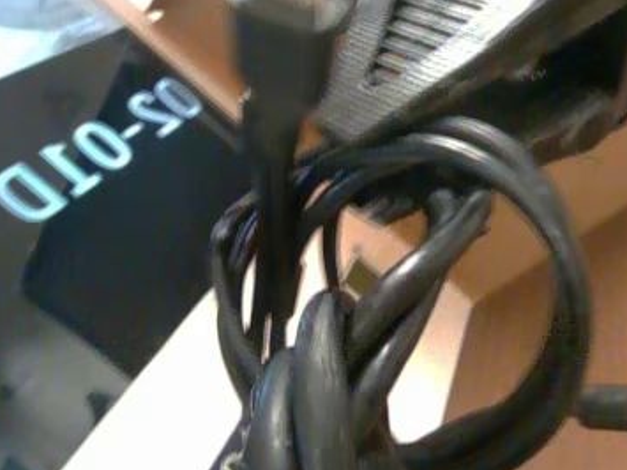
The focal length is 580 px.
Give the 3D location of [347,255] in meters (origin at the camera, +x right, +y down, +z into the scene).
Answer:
(0.056, 0.033, 0.952)

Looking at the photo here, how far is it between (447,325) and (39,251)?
0.66 meters

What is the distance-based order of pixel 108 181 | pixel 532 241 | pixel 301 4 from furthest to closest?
pixel 532 241 → pixel 108 181 → pixel 301 4

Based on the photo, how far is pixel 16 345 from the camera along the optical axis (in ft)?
2.10

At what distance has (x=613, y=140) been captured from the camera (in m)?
0.83

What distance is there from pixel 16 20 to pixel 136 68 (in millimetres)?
193

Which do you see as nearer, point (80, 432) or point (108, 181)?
point (80, 432)

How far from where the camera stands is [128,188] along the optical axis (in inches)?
33.21

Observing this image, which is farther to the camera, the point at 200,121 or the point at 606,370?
the point at 200,121

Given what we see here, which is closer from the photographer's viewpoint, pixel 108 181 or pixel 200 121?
pixel 108 181

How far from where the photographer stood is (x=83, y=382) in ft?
2.15

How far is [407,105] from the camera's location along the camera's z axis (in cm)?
12.5

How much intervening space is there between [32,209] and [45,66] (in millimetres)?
270

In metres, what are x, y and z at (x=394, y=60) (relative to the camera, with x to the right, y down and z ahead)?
(0.019, -0.040, 0.130)

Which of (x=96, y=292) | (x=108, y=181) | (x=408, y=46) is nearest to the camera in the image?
(x=408, y=46)

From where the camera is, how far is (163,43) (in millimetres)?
1032

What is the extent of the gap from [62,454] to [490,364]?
0.60m

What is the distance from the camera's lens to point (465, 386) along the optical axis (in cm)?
89.1

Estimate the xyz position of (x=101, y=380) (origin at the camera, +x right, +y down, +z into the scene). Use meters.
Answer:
(-0.245, 0.169, 0.668)

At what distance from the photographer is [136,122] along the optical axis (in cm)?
92.6

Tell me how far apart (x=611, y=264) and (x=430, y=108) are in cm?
77.0

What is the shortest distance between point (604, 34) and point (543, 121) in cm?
2.7

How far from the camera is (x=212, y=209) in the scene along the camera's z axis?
0.92 meters
